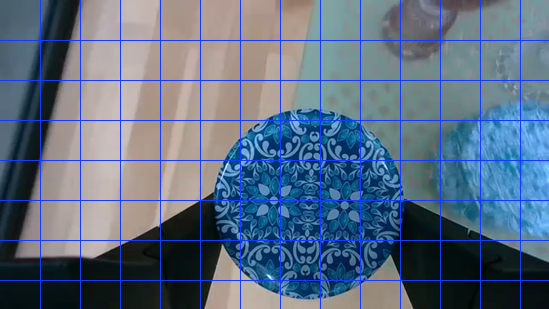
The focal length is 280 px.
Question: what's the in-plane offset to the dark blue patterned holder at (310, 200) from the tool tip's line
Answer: 0.001 m right, 0.012 m up

